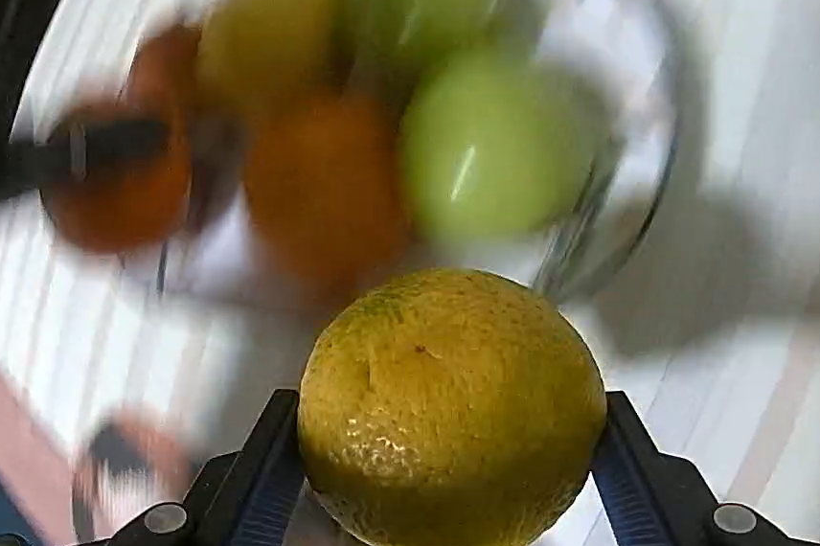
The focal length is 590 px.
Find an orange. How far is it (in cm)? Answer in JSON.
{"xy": [320, 172], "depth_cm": 18.1}
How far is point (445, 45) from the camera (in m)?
0.181
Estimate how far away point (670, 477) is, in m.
0.081
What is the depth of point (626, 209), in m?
0.175
